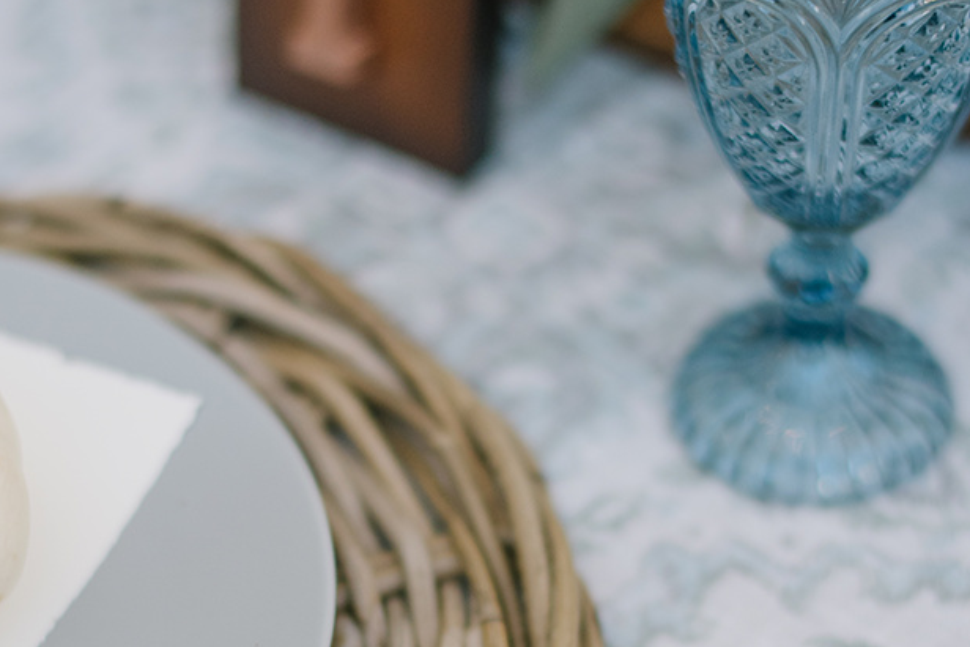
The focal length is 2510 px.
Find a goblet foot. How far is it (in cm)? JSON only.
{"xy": [811, 406], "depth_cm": 65.6}
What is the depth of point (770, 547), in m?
0.645
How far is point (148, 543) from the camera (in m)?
0.586
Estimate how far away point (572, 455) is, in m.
0.673
